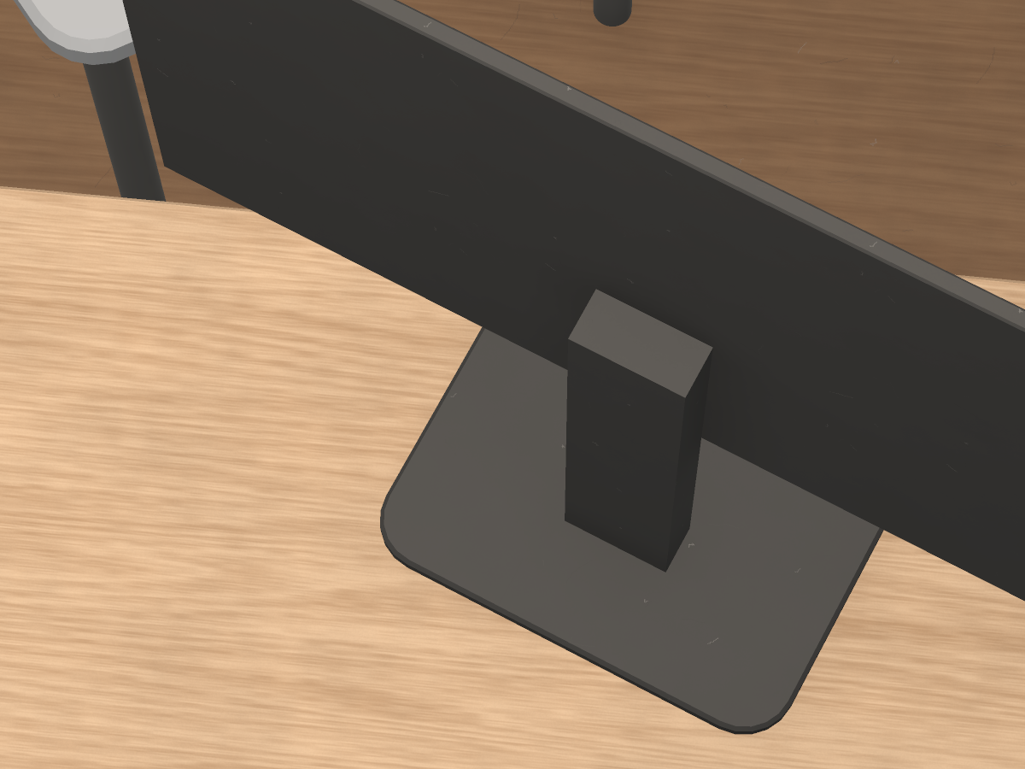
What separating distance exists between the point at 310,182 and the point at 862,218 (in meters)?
1.110

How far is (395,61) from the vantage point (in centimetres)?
150.5

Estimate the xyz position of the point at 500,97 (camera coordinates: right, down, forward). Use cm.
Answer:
(-0.4, -11.0, 148.3)

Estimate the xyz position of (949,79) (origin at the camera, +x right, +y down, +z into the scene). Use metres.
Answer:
(0.313, -0.219, 2.783)

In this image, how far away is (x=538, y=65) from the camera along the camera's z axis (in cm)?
278.9

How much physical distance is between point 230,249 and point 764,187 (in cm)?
53.7

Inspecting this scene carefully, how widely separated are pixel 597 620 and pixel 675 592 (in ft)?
0.131

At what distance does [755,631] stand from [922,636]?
0.081m

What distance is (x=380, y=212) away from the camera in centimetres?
168.1

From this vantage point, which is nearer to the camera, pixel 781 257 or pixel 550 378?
pixel 781 257

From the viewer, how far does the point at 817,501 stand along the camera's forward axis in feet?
6.149

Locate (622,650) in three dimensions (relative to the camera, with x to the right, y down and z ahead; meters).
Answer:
(0.052, 0.127, 1.852)

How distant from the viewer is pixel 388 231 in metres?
1.699

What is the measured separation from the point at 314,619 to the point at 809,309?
431mm

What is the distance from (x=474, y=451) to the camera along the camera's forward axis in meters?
1.883

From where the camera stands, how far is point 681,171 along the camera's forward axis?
145.6 centimetres

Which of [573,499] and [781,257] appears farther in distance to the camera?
[573,499]

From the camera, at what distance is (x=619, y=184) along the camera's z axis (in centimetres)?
150.2

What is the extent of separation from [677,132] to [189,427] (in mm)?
938

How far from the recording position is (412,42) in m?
1.477
